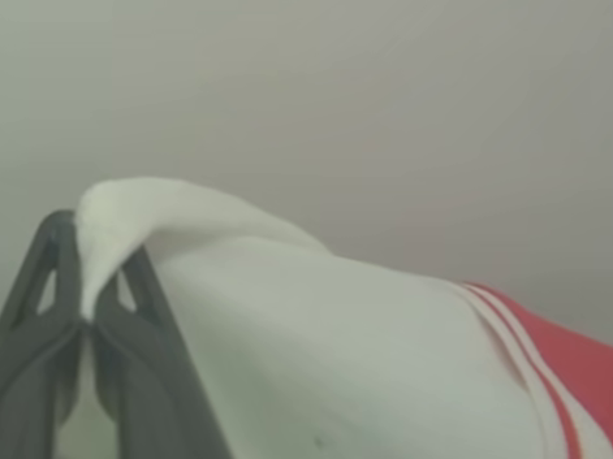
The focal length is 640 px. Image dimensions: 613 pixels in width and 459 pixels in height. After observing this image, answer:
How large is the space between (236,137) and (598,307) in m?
0.244

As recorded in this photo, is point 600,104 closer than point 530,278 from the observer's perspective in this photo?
Yes

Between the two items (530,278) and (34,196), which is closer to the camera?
(34,196)

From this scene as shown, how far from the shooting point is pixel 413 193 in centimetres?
37.1

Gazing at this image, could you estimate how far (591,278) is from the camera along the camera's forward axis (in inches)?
16.70

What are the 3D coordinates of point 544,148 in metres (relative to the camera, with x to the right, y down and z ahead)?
(0.115, -0.041, 0.363)

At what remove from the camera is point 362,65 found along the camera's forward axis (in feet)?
1.052

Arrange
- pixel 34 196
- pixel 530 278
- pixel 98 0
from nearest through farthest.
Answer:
pixel 98 0 < pixel 34 196 < pixel 530 278

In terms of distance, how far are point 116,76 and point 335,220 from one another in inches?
5.78

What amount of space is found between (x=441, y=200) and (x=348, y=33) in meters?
0.113

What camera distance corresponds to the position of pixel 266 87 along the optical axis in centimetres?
32.0

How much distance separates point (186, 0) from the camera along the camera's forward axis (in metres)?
0.287

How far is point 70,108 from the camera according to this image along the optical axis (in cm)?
31.1

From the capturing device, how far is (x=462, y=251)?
40.1 centimetres

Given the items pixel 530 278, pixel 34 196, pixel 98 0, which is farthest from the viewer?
pixel 530 278

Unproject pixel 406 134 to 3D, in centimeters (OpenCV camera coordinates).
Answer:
(4.8, -4.8, 34.8)

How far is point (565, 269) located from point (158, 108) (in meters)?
0.250

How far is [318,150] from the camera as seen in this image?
1.138 feet

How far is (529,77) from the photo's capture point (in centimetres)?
33.7

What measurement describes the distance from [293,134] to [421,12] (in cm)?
8.1

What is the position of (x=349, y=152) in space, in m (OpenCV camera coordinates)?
(0.021, -0.040, 0.350)

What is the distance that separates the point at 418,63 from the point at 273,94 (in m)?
0.068
